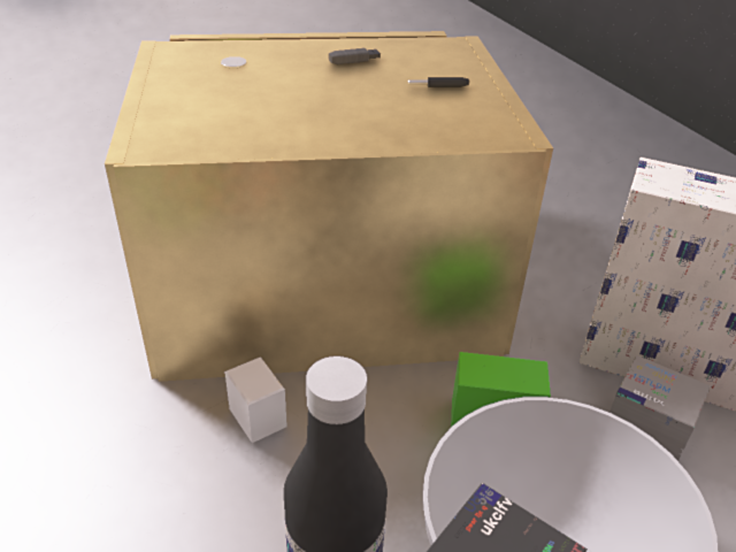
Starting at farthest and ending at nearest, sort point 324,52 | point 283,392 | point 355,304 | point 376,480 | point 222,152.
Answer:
1. point 324,52
2. point 355,304
3. point 283,392
4. point 222,152
5. point 376,480

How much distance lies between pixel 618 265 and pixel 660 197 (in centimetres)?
7.4

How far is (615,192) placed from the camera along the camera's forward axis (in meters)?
0.951

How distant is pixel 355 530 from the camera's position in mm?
396

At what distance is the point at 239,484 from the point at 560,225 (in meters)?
0.509

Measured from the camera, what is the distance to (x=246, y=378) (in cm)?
60.2

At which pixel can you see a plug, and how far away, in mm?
(353, 55), 681 mm

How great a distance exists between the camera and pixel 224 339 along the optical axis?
64.3cm

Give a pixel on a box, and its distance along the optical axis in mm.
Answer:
(660, 403), 597 mm

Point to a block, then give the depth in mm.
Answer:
(257, 399), 585 mm

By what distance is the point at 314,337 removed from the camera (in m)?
0.655

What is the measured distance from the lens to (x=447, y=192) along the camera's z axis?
1.889 ft

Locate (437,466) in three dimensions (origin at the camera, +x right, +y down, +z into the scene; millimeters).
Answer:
(50, 137, 520)

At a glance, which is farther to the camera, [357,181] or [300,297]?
[300,297]

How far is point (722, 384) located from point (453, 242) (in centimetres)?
27.8

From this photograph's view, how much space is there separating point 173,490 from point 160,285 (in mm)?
164

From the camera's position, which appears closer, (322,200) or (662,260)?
(322,200)

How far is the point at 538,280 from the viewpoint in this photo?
80.0 cm

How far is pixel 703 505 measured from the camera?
487 millimetres

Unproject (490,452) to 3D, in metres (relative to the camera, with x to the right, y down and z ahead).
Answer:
(0.095, 0.137, 0.564)
